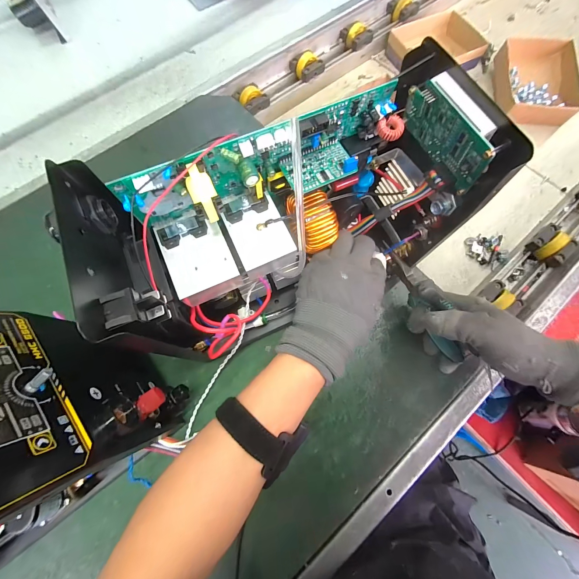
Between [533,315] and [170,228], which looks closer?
[170,228]

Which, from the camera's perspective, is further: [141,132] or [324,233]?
[141,132]

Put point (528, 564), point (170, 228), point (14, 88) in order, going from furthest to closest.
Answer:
1. point (528, 564)
2. point (14, 88)
3. point (170, 228)

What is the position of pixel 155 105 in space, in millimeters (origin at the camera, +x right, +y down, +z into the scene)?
(-234, -322, 473)

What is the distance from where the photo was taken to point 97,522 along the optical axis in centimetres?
28.0

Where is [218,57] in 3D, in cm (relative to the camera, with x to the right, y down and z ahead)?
(-13.2, -43.1, 50.1)

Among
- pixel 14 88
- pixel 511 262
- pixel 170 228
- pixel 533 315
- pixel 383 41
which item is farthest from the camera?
pixel 383 41

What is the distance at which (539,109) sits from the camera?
53.8 centimetres

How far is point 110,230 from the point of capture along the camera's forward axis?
0.197m

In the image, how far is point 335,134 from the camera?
0.224 m

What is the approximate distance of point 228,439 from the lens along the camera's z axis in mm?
213

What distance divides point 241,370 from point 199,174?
0.230 m

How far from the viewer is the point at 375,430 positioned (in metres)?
0.306

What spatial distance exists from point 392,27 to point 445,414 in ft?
2.523

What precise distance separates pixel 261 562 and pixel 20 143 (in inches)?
26.68

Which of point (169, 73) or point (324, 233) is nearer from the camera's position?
point (324, 233)

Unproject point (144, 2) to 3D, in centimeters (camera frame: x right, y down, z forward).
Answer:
(-29.6, -58.5, 55.1)

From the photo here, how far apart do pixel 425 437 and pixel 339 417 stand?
9.9 centimetres

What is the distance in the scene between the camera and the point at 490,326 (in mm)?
229

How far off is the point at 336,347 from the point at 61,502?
0.973 ft

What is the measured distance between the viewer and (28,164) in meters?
0.428

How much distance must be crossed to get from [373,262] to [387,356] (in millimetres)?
129

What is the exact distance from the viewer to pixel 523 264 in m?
0.452
